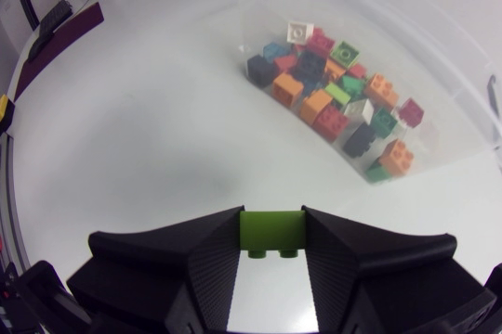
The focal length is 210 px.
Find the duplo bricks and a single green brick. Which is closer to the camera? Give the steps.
Duplo bricks: at (331, 88), depth: about 17.7 cm
Single green brick: at (269, 235), depth: about 9.4 cm
Depths: 9.4 < 17.7
Closer to the camera: single green brick
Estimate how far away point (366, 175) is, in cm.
23.4
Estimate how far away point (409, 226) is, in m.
0.22
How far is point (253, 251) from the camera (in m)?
0.09
